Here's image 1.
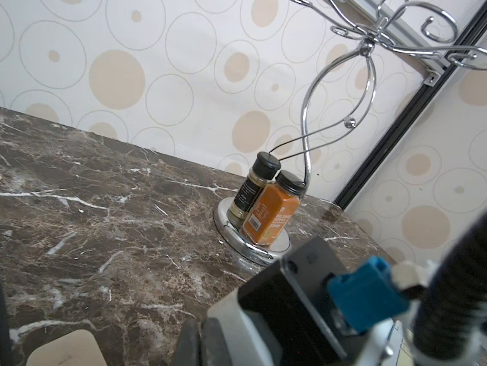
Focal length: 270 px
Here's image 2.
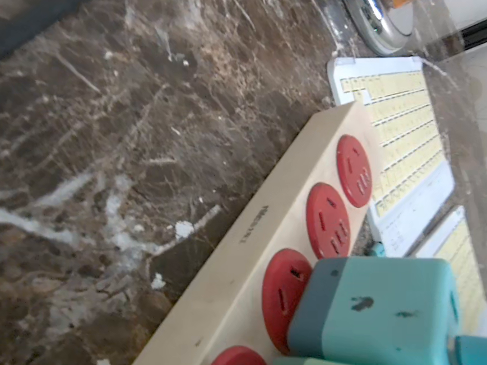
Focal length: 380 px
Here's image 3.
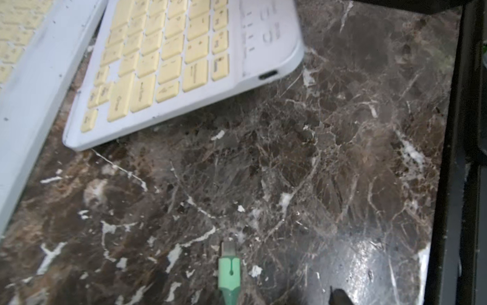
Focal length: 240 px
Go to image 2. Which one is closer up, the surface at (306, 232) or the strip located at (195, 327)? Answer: The strip located at (195, 327).
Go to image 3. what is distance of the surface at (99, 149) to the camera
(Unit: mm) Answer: Around 160 mm.
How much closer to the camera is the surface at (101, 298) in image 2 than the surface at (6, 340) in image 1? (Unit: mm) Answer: 64 mm.
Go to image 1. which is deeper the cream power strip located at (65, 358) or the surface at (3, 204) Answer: The surface at (3, 204).
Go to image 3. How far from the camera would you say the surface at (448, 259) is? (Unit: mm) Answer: Around 114 mm.
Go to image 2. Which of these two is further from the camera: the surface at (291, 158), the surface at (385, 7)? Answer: The surface at (385, 7).
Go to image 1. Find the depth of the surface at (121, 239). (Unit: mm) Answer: Around 320 mm.
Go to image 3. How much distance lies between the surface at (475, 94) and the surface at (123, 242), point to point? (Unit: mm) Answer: Around 254 mm.
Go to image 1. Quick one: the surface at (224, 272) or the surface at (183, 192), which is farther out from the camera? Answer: The surface at (183, 192).
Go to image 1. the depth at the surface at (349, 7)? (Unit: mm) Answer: Around 622 mm.
